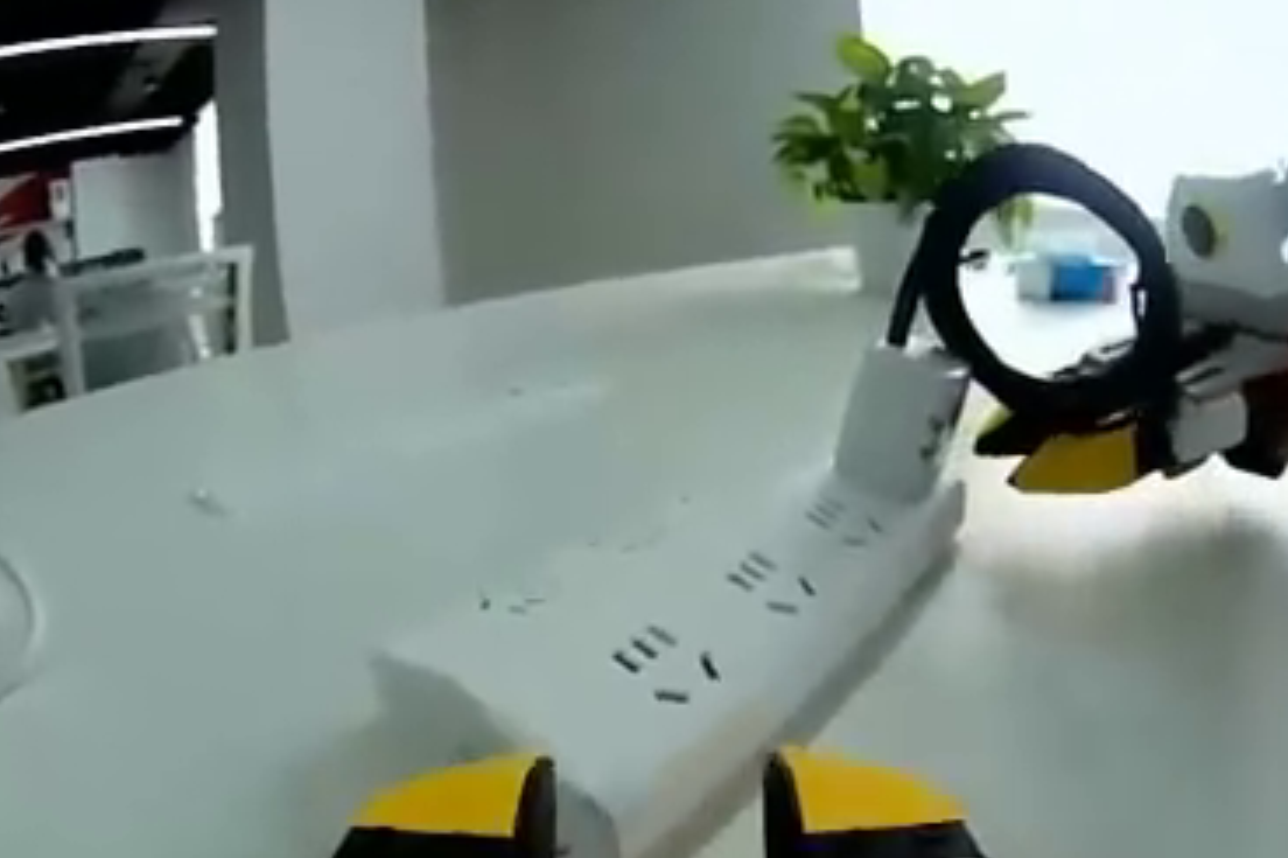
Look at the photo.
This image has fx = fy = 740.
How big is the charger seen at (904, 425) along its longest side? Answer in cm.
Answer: around 5.4 centimeters
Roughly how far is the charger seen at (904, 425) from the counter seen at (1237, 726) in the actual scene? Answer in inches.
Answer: Straight line: 5.8 inches.
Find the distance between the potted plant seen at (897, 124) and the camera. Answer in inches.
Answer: That's 34.2 inches.
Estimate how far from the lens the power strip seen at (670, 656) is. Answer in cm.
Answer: It's about 17.0 centimeters away.
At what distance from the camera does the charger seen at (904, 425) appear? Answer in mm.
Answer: The charger seen at (904, 425) sits about 235 millimeters away.
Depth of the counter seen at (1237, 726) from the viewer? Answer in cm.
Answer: Around 14.1 centimeters.
